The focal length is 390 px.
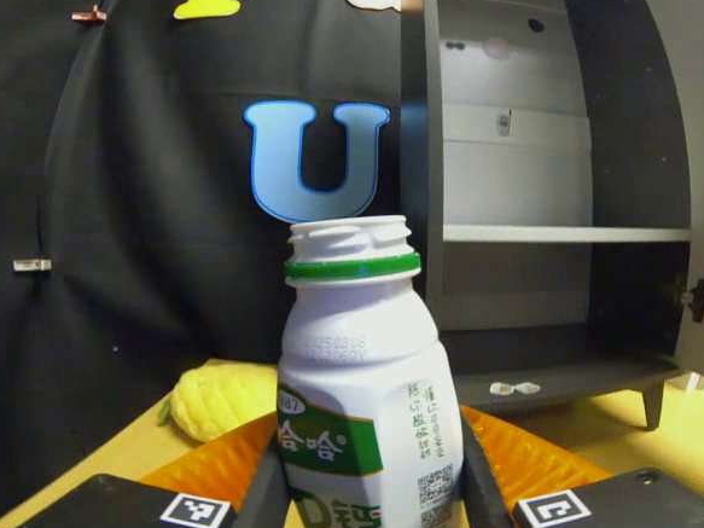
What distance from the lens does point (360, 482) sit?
0.09 m

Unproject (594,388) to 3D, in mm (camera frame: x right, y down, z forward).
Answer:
(278, 171, 365)

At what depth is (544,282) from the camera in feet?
2.11

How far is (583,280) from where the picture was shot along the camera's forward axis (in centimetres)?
64.2

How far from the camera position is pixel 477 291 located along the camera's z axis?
2.126 ft

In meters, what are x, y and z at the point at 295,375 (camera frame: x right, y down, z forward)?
(-0.015, 0.034, 0.099)

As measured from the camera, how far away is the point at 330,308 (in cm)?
10.0

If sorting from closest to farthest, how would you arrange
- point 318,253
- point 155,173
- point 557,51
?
point 318,253
point 557,51
point 155,173

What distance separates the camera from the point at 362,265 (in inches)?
3.78

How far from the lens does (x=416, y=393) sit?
9.5cm

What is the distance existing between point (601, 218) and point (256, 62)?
0.82 meters

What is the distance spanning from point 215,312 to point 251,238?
21.2 cm

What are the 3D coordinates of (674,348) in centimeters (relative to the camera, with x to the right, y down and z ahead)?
(42.1, 13.9, 37.1)

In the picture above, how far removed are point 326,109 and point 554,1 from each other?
597 mm

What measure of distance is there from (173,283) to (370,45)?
78.0 cm

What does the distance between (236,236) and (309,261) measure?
0.76 m

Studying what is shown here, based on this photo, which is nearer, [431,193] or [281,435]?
[281,435]

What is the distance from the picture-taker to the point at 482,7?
0.58 metres

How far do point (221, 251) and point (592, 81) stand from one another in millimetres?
870

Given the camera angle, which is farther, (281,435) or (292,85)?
(292,85)

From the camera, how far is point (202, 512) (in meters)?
0.07

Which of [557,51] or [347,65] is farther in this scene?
[347,65]

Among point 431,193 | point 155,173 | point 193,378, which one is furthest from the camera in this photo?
point 155,173
